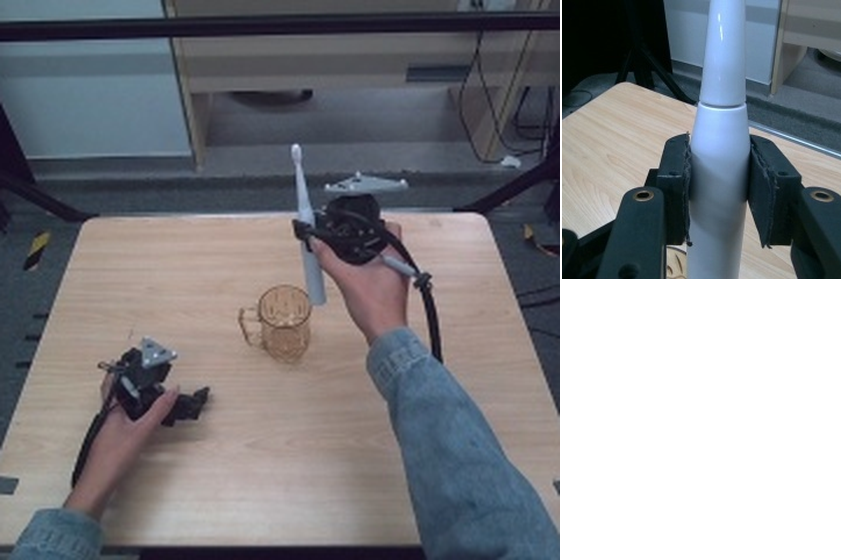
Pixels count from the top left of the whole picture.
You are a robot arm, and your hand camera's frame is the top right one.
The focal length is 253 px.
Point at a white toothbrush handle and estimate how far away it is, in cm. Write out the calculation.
Position in the image: (719, 174)
Endpoints: (690, 138), (749, 140)
Size in pixels = √((749 − 690)² + (140 − 138)²) = 59 px
Real size ≈ 2.1 cm
Depth = focal length × real size ÷ size in pixels = 253 × 2.1 ÷ 59 = 9.0 cm
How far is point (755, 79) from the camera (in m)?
1.454
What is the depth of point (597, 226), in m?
0.327
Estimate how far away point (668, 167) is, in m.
0.078
